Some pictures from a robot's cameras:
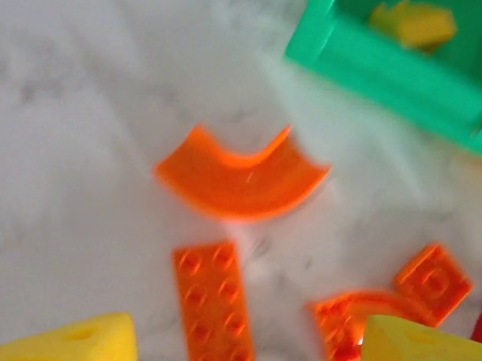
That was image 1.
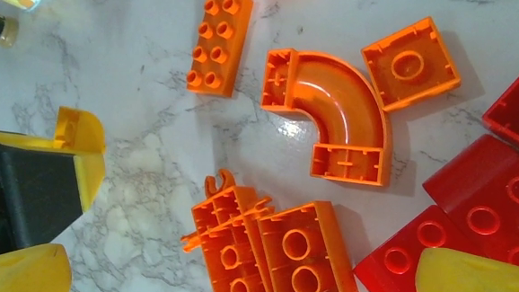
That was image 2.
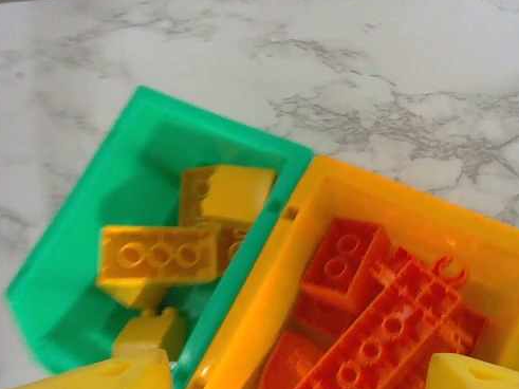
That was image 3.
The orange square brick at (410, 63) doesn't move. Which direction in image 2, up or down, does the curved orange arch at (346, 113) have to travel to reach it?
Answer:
Up
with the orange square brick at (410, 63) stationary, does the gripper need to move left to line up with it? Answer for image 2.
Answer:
Nope
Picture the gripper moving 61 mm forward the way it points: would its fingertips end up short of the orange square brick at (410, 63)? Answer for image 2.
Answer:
Yep
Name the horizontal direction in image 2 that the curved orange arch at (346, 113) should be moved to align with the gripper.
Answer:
Left
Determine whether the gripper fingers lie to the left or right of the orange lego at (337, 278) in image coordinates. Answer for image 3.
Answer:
Left
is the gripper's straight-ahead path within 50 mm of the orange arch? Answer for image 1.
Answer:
Yep
